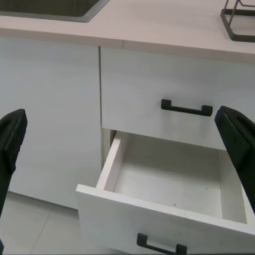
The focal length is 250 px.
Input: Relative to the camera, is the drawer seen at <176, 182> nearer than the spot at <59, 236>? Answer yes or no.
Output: yes
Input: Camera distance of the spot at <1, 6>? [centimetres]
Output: roughly 86.8 centimetres
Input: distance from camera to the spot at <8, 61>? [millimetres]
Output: roughly 530 millimetres
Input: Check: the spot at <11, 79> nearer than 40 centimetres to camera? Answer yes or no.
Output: no
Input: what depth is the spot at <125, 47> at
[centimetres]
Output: roughly 44.5 centimetres
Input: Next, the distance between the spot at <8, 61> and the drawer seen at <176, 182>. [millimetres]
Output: roughly 518 millimetres
